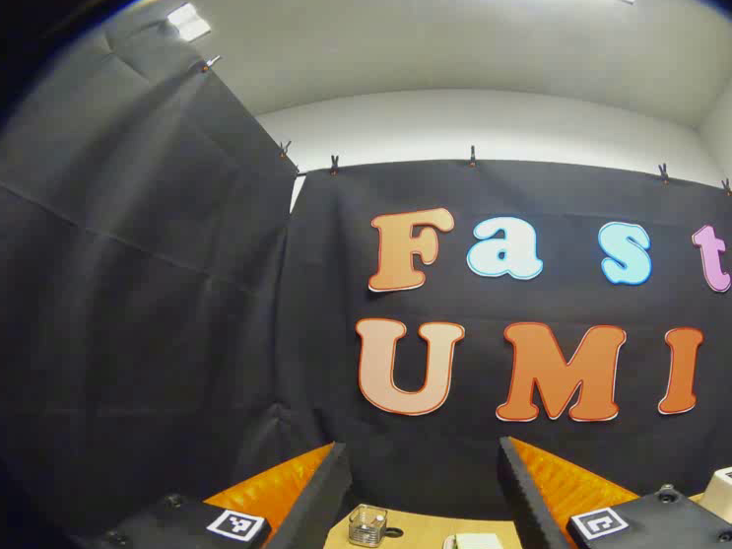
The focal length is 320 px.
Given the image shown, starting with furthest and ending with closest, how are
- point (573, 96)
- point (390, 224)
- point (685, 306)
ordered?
point (573, 96)
point (390, 224)
point (685, 306)

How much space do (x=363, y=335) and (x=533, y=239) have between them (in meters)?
0.63

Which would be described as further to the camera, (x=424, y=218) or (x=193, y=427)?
(x=424, y=218)

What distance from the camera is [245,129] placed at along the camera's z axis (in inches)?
35.45

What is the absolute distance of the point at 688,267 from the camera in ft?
1.99

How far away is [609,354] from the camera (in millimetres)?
627

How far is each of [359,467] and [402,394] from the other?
0.31 m

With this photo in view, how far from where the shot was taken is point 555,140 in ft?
4.83

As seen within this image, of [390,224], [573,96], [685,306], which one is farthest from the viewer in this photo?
[573,96]

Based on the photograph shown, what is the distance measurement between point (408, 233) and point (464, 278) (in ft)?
0.90

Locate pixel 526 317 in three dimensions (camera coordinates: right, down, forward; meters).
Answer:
(0.436, 0.130, 0.773)

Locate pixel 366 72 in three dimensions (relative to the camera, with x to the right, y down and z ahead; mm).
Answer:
(-75, -1726, 1916)

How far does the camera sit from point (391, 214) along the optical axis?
1116mm

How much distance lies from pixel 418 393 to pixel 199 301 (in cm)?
64.8

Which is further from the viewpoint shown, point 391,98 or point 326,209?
point 391,98

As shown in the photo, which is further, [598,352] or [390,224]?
[390,224]

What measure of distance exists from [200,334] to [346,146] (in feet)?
5.61

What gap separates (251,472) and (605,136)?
256.7cm

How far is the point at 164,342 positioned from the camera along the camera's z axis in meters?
0.59

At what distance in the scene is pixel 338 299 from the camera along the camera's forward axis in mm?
1047

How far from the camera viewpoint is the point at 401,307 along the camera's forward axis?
0.94 metres

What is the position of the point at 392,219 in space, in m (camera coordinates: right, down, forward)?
(0.090, -0.223, 1.101)

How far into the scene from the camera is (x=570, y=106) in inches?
61.86
